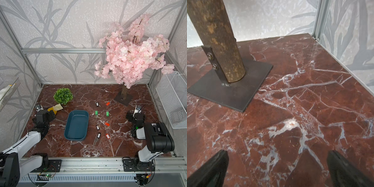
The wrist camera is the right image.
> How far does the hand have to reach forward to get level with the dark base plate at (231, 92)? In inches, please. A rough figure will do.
5 inches
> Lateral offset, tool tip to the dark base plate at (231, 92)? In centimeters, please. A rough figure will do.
left by 10 centimeters
